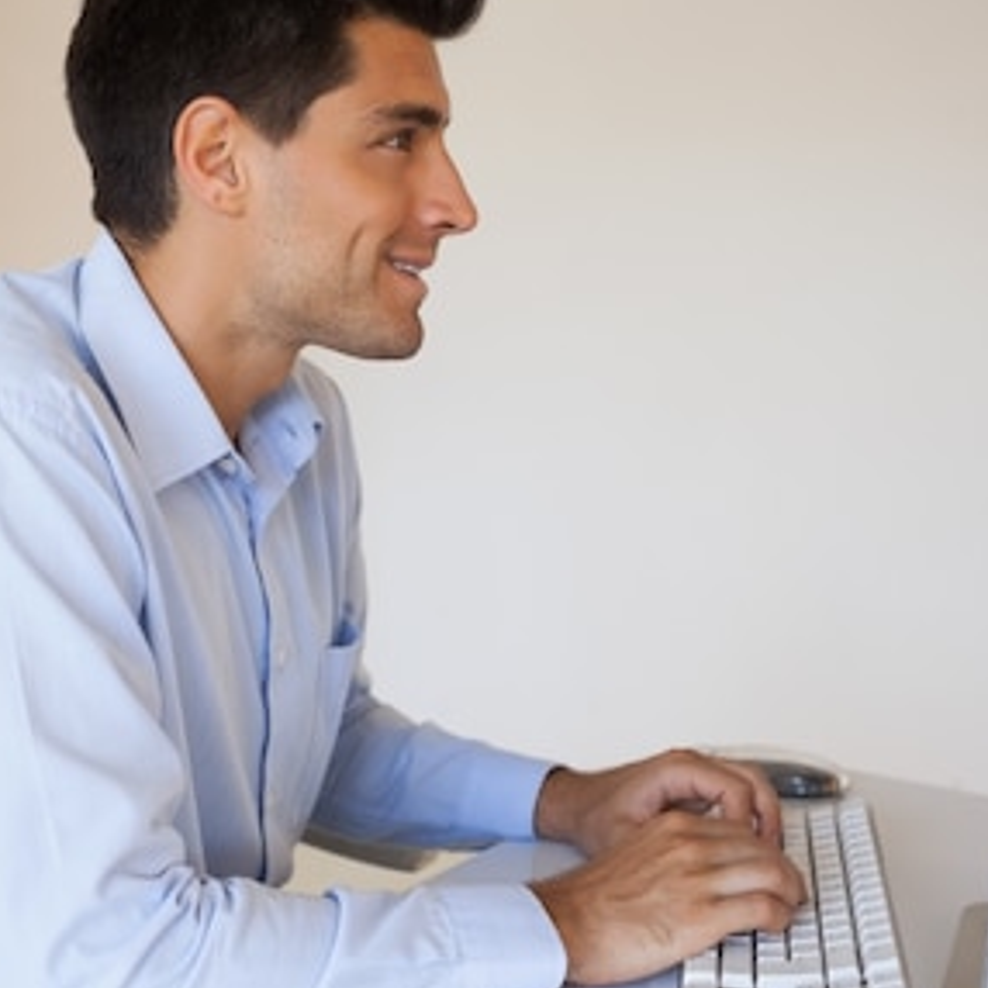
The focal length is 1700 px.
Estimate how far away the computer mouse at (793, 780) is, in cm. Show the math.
Endpoints: (750, 768), (841, 776)
True size ≈ 6.9 cm
Size in pixels = √((841 - 750)² + (776 - 768)²) = 91 px
Distance = focal length × true size / size in pixels = 1700 × 6.9 / 91 = 128.9 cm
